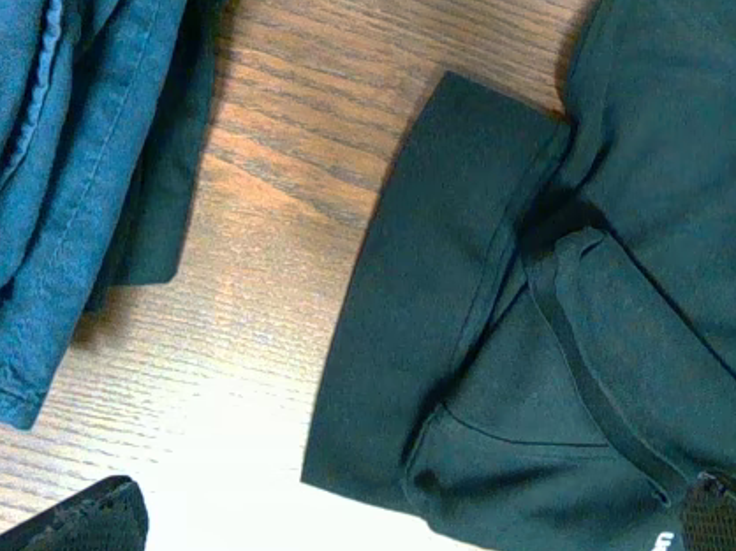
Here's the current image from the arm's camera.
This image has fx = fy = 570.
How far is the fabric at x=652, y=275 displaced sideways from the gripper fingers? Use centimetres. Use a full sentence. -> The side offset from the fingertips to the fabric at x=652, y=275 works out to 12.3cm right.
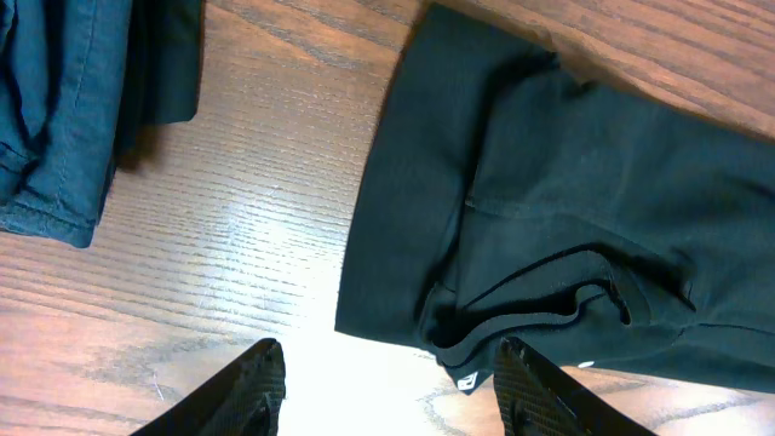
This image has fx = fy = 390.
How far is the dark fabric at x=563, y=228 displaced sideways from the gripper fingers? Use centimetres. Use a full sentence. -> The side offset from the fingertips to the dark fabric at x=563, y=228 works out to 11.5cm right.
